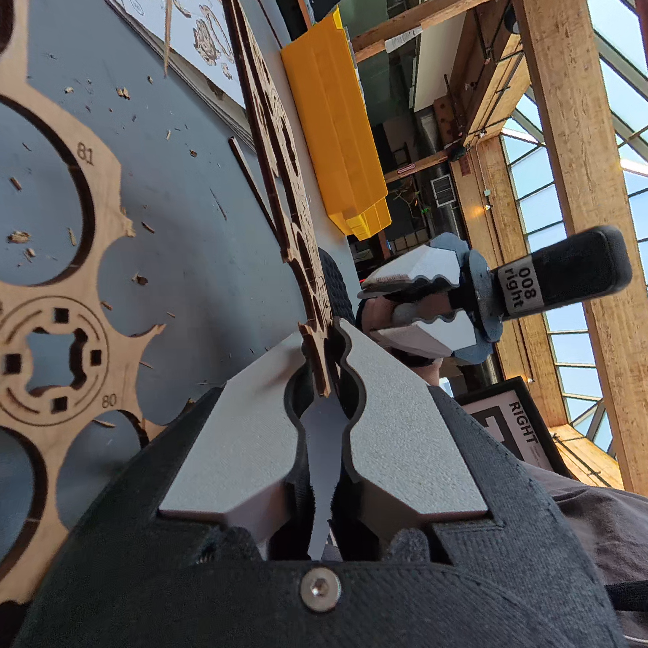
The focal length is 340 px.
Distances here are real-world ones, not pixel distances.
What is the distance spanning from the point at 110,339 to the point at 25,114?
52 millimetres

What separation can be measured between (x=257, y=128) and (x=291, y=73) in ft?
1.905

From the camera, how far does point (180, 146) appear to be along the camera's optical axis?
0.565 feet

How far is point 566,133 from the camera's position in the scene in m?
3.828

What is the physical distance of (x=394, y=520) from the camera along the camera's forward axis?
0.063 m

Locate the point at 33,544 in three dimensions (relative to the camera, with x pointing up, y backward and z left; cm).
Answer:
(-4.3, -6.4, 5.7)

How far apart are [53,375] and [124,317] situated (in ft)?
0.097

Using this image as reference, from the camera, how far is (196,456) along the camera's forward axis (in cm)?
7.4

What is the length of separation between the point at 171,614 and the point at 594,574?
66mm

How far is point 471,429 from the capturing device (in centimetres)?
7.9

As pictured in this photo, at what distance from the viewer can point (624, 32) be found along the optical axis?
4414mm

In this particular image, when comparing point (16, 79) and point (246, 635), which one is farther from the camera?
point (16, 79)

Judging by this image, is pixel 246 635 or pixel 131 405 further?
pixel 131 405

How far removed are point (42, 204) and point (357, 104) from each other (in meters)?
0.561

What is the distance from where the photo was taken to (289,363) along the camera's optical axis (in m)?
0.105

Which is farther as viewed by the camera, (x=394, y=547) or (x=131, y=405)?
(x=131, y=405)

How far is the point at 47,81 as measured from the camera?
10.7 cm

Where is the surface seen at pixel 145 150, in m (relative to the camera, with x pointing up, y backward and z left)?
(0.067, -0.143, 0.070)

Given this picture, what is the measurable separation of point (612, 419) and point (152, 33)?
516.0 centimetres

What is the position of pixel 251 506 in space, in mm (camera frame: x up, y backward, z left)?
(-36, -63, 14)

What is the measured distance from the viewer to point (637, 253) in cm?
373.9
